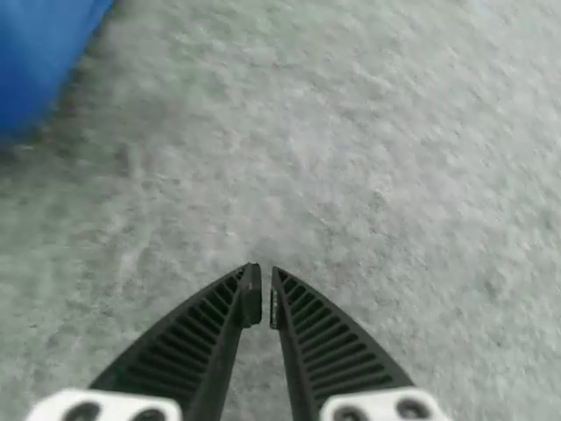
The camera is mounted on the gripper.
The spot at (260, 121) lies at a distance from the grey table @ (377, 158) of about 0.067 metres.
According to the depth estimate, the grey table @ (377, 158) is 0.216 metres from the camera.
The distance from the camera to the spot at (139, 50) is 0.185 metres.
